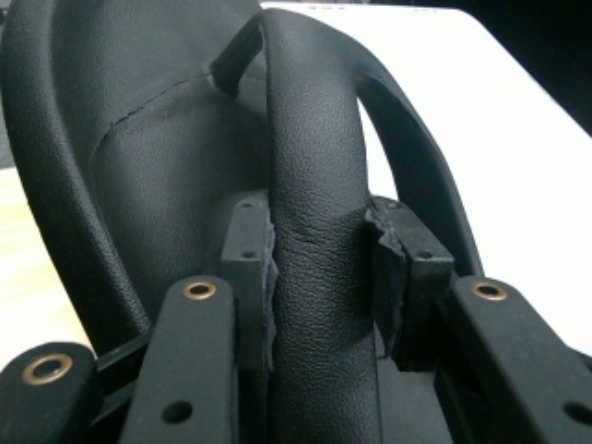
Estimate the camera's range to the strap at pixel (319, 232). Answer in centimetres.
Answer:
9.8 centimetres.
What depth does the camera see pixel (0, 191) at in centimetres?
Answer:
29.3 centimetres.
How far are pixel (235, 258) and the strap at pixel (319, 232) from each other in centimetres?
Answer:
2.8 centimetres.
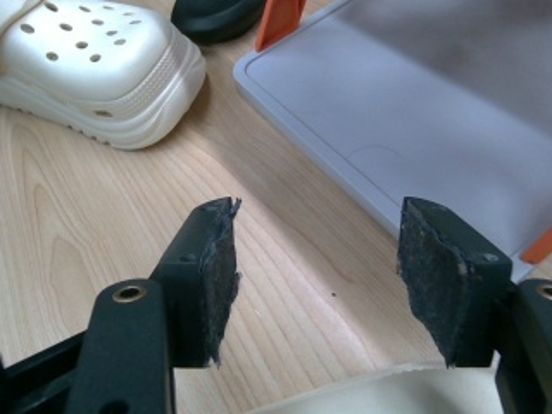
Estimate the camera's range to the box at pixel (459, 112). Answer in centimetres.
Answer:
22.3 centimetres.
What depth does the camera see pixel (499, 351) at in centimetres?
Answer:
7.1 centimetres.
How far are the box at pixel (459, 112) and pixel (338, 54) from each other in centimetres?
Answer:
10.1 centimetres.
